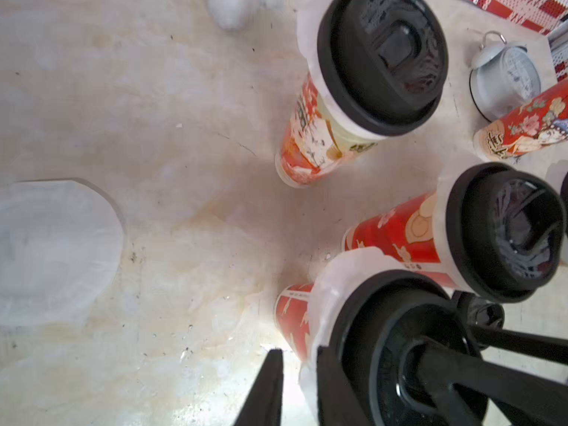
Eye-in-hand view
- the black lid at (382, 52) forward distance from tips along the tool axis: 10.4 centimeters
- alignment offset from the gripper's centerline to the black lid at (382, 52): 4.8 centimeters right, then 10.3 centimeters up
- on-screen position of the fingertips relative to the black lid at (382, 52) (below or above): below
